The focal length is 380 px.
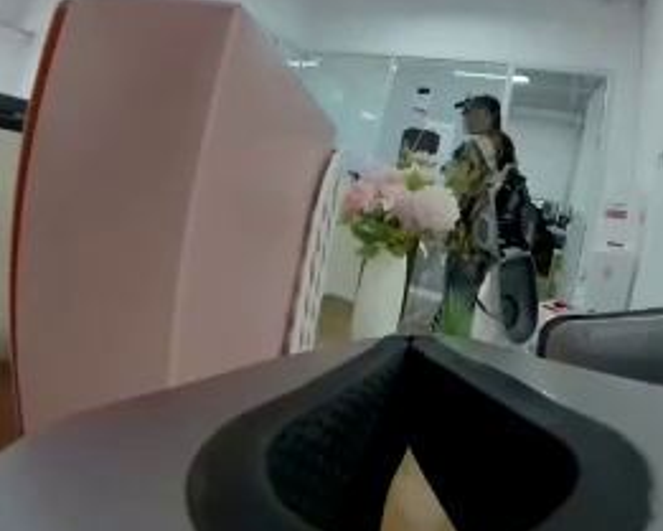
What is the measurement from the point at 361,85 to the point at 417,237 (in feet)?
12.16

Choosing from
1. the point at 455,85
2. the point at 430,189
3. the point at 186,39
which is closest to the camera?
the point at 186,39

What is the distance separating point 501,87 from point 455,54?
545 millimetres

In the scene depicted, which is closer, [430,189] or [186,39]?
[186,39]

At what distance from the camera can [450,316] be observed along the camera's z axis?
604 millimetres

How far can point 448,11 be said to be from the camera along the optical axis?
9.779 ft

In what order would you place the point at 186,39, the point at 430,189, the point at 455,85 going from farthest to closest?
the point at 455,85 → the point at 430,189 → the point at 186,39

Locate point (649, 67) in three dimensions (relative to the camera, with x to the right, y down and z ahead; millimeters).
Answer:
(2409, -1381, 2017)

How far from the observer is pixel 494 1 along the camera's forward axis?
273.7 centimetres

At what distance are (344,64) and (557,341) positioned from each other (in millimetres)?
4318

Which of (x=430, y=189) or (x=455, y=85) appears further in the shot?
(x=455, y=85)

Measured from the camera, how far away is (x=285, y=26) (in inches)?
137.07

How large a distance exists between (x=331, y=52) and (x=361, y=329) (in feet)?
13.05

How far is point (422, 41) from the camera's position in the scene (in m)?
3.17

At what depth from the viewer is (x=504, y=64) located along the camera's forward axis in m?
2.88

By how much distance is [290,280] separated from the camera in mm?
242

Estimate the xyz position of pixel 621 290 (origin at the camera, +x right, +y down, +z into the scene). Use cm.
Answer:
(180.4, 26.6, 208.0)

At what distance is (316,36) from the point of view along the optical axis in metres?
3.76

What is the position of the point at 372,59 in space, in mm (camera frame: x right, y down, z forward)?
(382, -2154, 3633)

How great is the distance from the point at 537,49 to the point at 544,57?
10.2cm

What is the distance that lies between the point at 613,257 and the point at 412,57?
257.9 cm

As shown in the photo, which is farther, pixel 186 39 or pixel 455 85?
pixel 455 85

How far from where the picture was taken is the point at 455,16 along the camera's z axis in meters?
2.96
